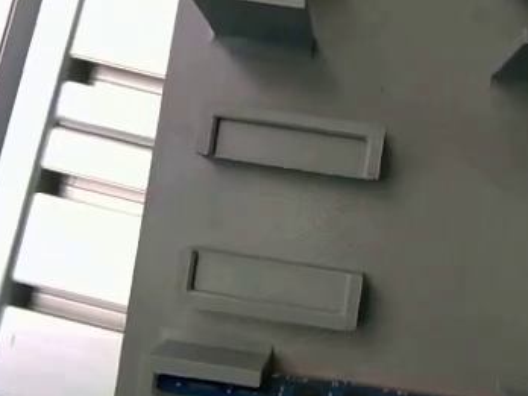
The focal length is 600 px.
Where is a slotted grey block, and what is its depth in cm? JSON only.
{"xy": [304, 143], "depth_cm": 19.0}
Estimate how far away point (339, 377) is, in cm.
19.8
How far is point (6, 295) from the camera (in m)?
0.204
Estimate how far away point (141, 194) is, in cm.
20.6
